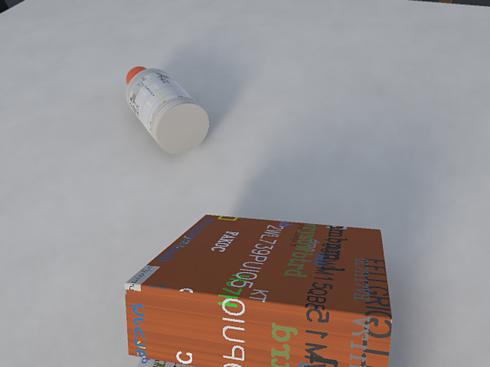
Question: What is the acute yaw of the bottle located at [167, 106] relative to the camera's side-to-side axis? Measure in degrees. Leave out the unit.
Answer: 59

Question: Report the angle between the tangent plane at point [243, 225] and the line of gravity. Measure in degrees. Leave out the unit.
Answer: 58

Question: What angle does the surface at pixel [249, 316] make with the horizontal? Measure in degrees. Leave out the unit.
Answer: 58

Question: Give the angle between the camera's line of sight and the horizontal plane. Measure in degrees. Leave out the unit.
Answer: 44

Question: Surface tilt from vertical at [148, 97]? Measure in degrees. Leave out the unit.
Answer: 60

